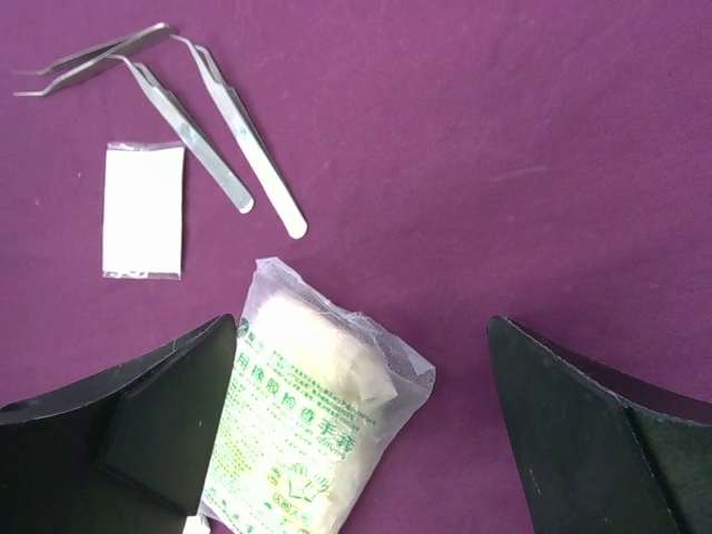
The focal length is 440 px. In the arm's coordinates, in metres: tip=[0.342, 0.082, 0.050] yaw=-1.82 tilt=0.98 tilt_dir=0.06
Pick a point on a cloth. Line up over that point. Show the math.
Cloth: at (485, 158)
Where the gripper would land: (396, 320)
Error right in the image ≈ 0.037 m
Error up in the image ≈ 0.061 m
Image right, in the arm's axes = (cos(yaw), sin(yaw)) = (cos(-1.82), sin(-1.82)) = (-0.247, -0.969)
Image up, in the arm's axes = (-sin(yaw), cos(yaw)) = (0.969, -0.247)
Move = error right × image right + error up × image up = 0.037 × (-0.247, -0.969) + 0.061 × (0.969, -0.247) = (0.050, -0.051) m
Goal = tip + move = (0.342, 0.082) + (0.050, -0.051) = (0.392, 0.031) m
Length of the move = √(0.050² + (-0.051)²) = 0.071 m
Lined up before the move (within 0.02 m)? 0.071 ≥ 0.02, so no
